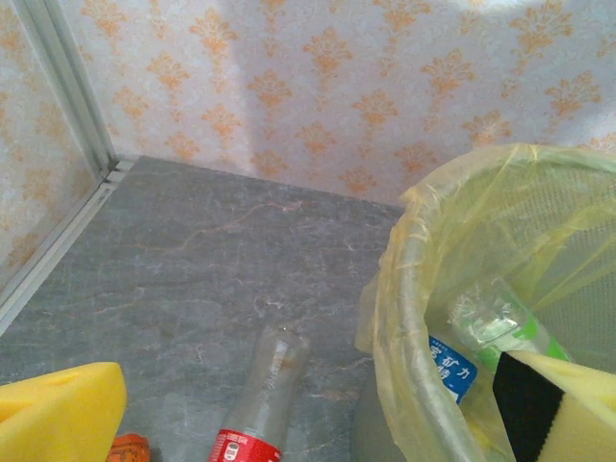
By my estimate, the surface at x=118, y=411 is 93 millimetres from the camera.
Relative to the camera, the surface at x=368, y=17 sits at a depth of 412 millimetres.
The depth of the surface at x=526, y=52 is 405 millimetres.
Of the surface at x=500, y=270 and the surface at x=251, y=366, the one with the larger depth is the surface at x=251, y=366.
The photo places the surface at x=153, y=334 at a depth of 440 millimetres.
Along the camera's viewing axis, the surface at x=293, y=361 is 388 millimetres out.
